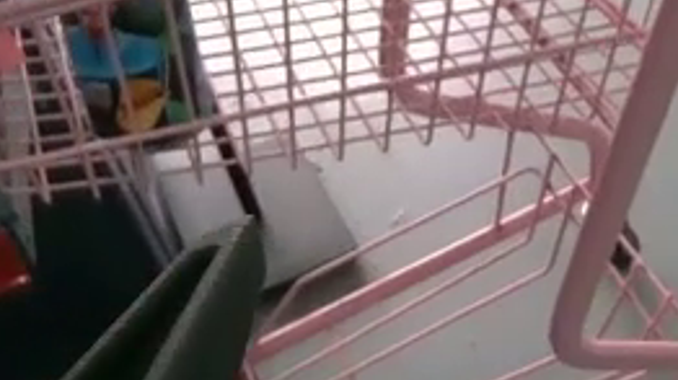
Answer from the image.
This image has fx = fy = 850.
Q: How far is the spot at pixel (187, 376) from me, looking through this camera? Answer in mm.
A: approximately 100 mm
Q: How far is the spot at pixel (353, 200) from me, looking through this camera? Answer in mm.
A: approximately 1378 mm
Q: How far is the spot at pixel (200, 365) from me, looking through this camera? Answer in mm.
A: approximately 103 mm
